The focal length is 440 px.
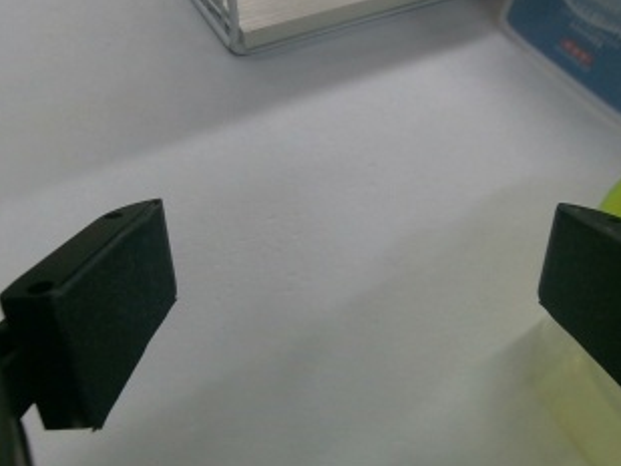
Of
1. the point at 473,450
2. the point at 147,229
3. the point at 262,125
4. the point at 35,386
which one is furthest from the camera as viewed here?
the point at 262,125

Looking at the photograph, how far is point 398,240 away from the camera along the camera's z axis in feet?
0.562

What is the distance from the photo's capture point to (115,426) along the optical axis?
13.3cm

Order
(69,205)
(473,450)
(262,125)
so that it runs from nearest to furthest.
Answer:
(473,450) → (69,205) → (262,125)

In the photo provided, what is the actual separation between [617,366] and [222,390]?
10.7 centimetres

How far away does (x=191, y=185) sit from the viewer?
0.599 ft

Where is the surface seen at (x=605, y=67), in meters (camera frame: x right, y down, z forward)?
(0.145, -0.081, 0.207)

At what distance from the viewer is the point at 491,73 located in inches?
9.09

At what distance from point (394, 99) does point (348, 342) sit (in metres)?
0.127

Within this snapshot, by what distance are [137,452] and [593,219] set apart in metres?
0.134

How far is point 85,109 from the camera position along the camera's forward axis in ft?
0.669

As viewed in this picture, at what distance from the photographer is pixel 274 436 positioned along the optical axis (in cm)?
13.1

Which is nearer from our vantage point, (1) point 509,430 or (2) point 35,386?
(2) point 35,386

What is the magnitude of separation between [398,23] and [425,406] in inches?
8.32

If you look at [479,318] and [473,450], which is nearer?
[473,450]

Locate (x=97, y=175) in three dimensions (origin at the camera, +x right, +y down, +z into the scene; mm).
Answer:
(-88, -24, 184)

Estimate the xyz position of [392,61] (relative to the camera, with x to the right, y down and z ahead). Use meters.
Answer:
(0.044, -0.092, 0.232)

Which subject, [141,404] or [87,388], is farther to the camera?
[141,404]

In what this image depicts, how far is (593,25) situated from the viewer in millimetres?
202

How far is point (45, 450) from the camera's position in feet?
0.423

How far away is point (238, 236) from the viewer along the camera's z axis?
0.558 ft

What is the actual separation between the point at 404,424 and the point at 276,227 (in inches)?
3.32

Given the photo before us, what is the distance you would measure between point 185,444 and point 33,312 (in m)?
0.083
